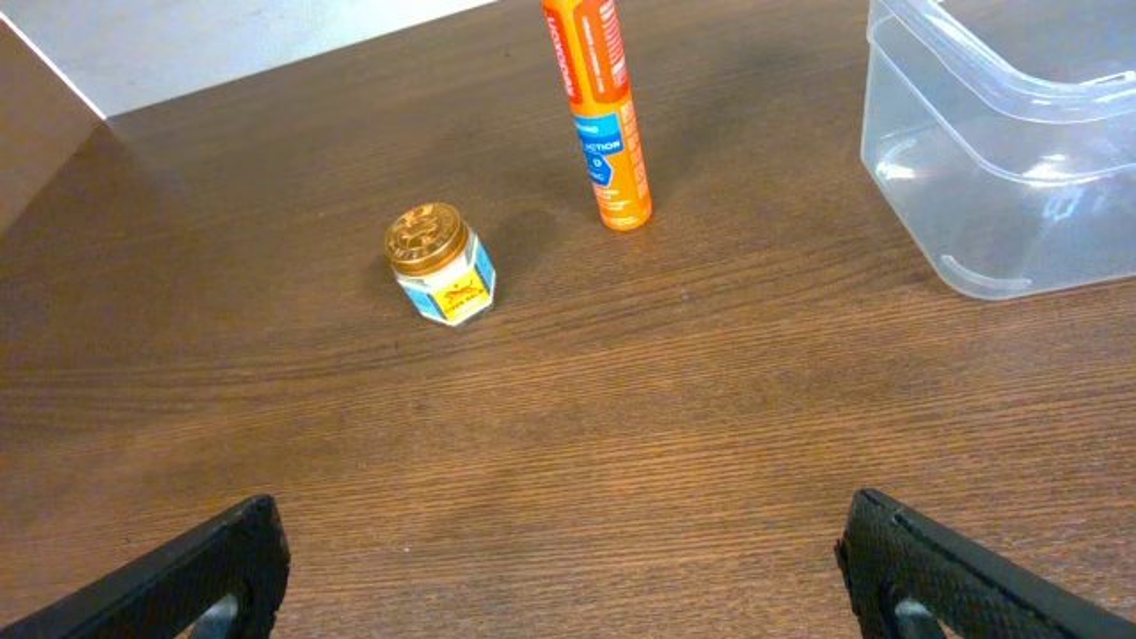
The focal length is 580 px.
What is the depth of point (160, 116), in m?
0.59
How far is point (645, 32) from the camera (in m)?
0.43
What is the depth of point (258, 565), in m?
0.09
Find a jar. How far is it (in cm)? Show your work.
Position in the image: (435, 251)
Edge pixels: (410, 210), (470, 318)
Size in pixels = √((470 − 410)² + (318 − 210)²) = 124 px
True size ≈ 5.9 cm
Depth = focal length × true size / size in pixels = 580 × 5.9 / 124 = 27.6 cm
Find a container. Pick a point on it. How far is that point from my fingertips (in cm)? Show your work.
Where the fingertips would meet: at (564, 525), depth ≈ 9.5 cm
Container: at (581, 50), depth ≈ 22.9 cm
Forward = object depth − fingertip depth = 22.9 − 9.5 = 13.4 cm
Right of the fingertips ≈ 0.5 cm
Down from the fingertips ≈ -14.2 cm
Straight-line distance = √(forward² + right² + down²) = √(13.4² + 0.5² + (-14.2)²) = 19.5 cm
